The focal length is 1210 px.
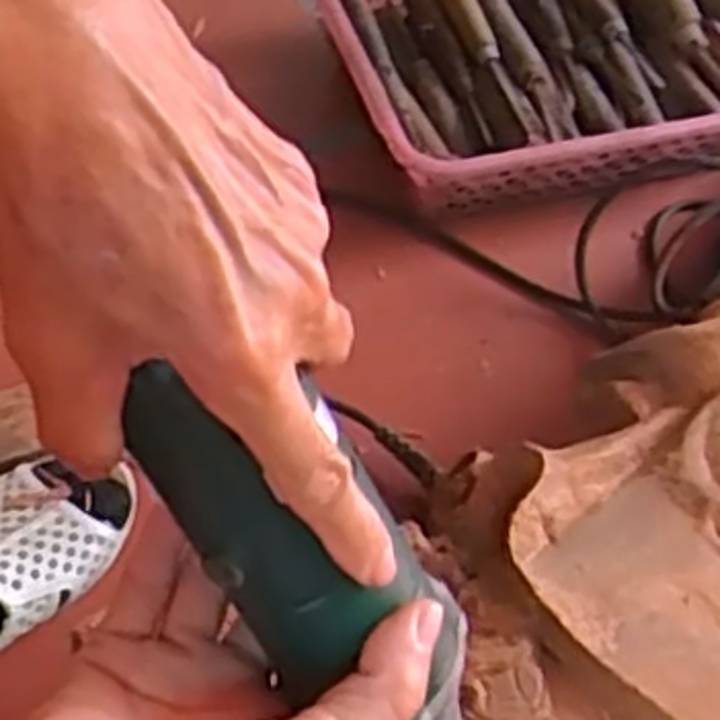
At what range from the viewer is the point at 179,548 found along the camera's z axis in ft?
1.231

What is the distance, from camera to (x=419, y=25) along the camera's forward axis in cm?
88.5

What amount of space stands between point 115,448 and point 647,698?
10.24 inches

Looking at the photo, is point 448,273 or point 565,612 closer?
point 565,612

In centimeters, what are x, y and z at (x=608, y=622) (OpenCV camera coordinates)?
(9.7, 10.3, 48.5)

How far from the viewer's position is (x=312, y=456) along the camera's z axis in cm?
30.0

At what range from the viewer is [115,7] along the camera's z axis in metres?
0.255

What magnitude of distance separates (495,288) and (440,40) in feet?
0.633

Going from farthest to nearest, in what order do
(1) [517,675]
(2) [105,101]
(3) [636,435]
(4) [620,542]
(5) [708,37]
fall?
(5) [708,37] → (3) [636,435] → (4) [620,542] → (1) [517,675] → (2) [105,101]

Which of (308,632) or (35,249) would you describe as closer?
(35,249)

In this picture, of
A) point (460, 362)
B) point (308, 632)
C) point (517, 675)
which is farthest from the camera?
point (460, 362)

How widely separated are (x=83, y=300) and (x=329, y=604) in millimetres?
118

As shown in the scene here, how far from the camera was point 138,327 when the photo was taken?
0.889 feet

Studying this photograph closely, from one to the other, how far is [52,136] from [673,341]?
447mm

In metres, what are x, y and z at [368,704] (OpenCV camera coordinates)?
(0.002, 0.092, 0.330)

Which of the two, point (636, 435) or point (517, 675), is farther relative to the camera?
point (636, 435)

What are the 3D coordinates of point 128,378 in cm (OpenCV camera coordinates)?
(-5.6, 0.4, 29.2)

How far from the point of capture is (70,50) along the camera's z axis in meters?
0.247

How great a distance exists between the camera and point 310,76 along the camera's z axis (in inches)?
36.89

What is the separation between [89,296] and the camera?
0.869 ft

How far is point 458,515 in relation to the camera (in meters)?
0.546

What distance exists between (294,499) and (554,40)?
630 millimetres

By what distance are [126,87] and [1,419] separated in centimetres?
47.7
